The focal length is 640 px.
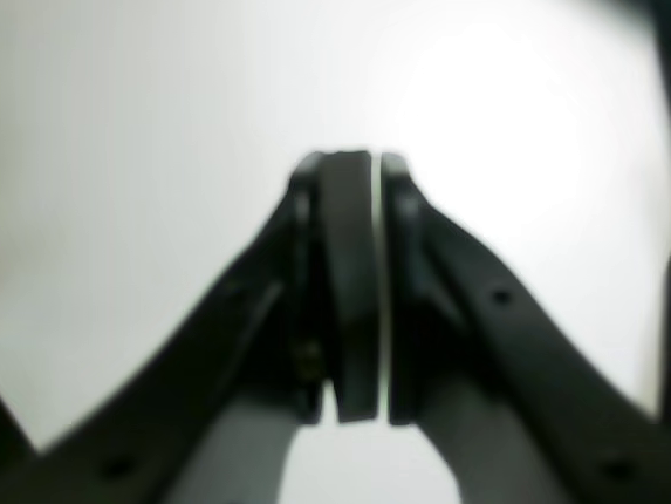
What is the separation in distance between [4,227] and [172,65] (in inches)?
3.49

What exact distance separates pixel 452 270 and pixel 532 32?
0.735ft

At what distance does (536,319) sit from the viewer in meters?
0.077

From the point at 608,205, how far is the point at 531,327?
0.625 ft

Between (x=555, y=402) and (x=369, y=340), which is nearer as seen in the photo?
(x=555, y=402)

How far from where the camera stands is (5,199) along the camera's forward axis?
0.238 meters

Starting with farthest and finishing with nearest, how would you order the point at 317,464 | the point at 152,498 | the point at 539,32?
the point at 539,32
the point at 317,464
the point at 152,498

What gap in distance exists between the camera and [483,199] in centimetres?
24.4

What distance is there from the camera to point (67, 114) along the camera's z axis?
0.251 m

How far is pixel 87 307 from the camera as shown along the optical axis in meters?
0.224

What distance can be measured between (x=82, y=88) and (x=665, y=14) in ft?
0.826

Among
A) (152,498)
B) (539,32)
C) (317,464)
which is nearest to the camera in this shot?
(152,498)

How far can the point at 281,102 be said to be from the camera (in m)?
0.257

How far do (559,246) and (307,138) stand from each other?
105 mm

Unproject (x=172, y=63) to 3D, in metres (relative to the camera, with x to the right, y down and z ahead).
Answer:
(-0.065, -0.076, 0.262)

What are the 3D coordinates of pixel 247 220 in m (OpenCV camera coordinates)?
(-0.032, -0.011, 0.238)

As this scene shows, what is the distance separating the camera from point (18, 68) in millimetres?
258

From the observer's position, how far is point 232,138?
25.0cm

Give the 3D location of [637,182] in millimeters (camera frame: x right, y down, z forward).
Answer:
(121, -28, 249)

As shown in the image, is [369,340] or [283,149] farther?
[283,149]

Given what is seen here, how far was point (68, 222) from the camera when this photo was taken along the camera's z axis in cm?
23.6

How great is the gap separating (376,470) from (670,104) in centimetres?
19.3
